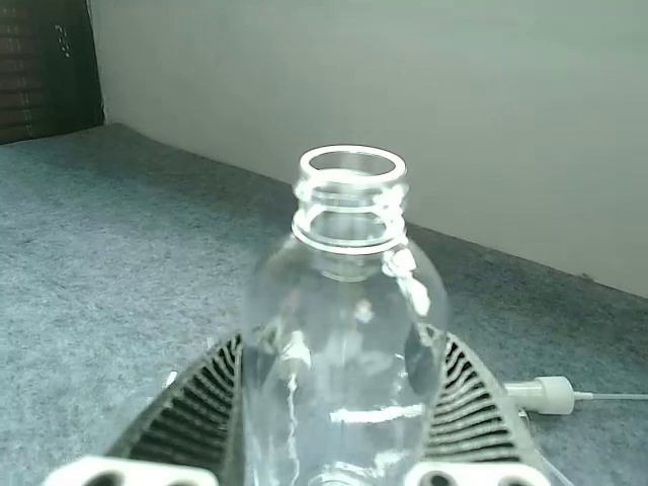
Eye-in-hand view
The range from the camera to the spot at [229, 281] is 0.385m.
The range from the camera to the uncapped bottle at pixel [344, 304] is 0.099m.
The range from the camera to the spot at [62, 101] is 0.690m.
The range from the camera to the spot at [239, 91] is 0.583m.
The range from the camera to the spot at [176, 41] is 0.604m.
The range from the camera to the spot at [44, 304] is 0.338m.
